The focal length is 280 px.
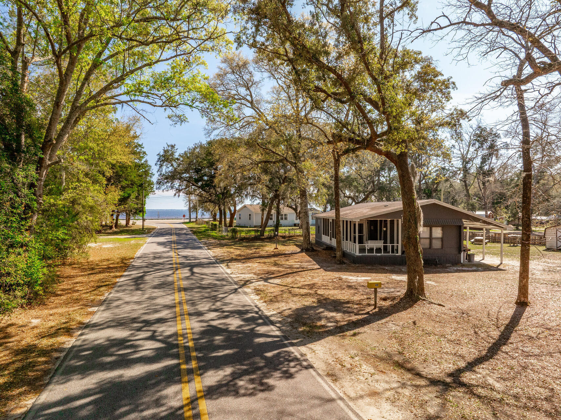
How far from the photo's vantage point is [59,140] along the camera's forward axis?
10773 mm

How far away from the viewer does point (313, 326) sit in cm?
817

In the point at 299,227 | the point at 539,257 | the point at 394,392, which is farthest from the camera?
the point at 299,227

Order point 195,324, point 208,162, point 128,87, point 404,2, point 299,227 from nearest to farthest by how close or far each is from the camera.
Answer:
point 195,324 < point 404,2 < point 128,87 < point 208,162 < point 299,227

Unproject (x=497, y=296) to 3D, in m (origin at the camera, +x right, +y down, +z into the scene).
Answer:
(8.85, 3.53, 11.51)

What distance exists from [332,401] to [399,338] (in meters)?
3.53

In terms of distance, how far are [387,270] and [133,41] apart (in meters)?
17.2

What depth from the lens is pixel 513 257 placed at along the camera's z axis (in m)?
22.8

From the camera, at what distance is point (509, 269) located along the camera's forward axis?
58.7ft

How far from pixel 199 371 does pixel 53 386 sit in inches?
100

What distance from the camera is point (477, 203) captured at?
1284 cm

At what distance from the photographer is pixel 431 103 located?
11.8m

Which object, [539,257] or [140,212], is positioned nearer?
[539,257]

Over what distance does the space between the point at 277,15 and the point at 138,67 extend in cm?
613

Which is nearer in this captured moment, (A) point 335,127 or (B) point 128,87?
(B) point 128,87

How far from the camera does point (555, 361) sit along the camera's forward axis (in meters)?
6.24

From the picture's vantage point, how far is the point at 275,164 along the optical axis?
28.7 meters

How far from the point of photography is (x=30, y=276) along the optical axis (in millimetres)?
8945

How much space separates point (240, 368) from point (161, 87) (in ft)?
36.7

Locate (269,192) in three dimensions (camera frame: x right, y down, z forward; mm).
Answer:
(-1406, -2150, 34469)

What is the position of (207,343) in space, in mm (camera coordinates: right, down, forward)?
(-1774, 3234, 6824)

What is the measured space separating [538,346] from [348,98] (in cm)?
953

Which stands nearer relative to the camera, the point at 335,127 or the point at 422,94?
the point at 422,94
